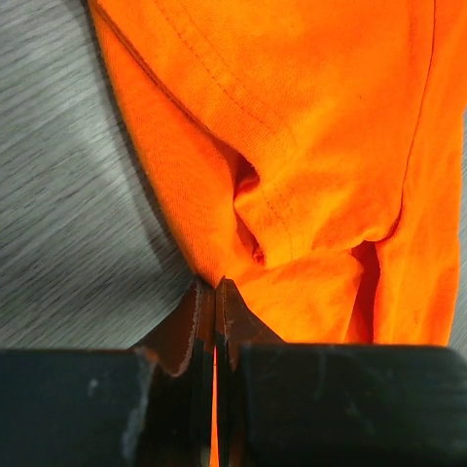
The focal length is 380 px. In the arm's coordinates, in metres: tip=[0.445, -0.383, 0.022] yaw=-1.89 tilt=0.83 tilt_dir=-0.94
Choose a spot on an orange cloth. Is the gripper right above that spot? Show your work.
Orange cloth: pixel (294, 125)
Where the gripper would land: (205, 278)
Offset right in the picture ≈ 0.033 m
Offset up in the picture ≈ 0.059 m
Picture right, in the arm's axes = (cos(yaw), sin(yaw)) = (cos(-1.89), sin(-1.89)) = (-0.314, -0.949)
Picture up, in the arm's axes = (-sin(yaw), cos(yaw)) = (0.949, -0.314)
Move = offset right × picture right + offset up × picture up = 0.033 × (-0.314, -0.949) + 0.059 × (0.949, -0.314) = (0.046, -0.050) m
Target = tip + move = (0.445, -0.383) + (0.046, -0.050) = (0.491, -0.433) m
Length of the move = √(0.046² + (-0.050)²) = 0.068 m
Lined up (within 0.02 m)? 0.068 ≥ 0.02, so no
